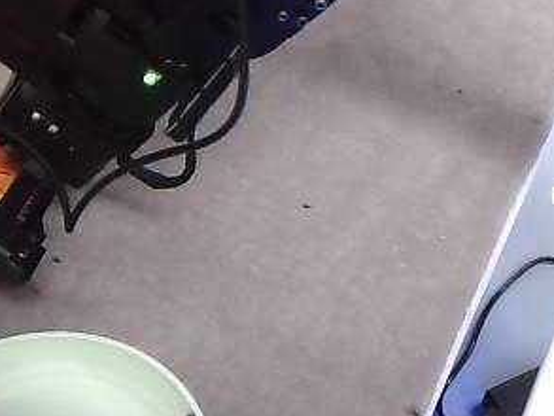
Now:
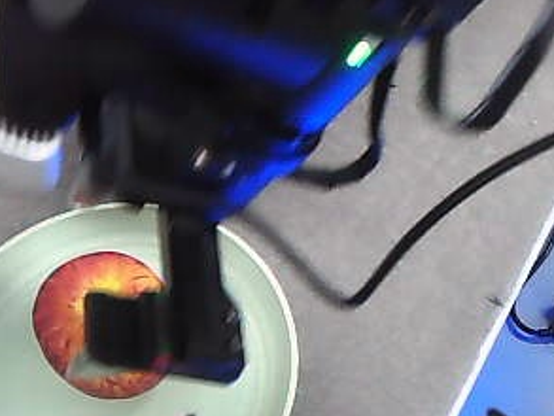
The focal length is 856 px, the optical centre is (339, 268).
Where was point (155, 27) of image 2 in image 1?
moved
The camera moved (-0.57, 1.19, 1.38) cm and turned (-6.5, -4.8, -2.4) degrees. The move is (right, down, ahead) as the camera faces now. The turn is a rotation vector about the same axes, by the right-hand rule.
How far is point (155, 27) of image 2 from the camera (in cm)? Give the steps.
Same point in image 1: it moved, so can't triangulate
Depth by eye ≈ 22.8 cm
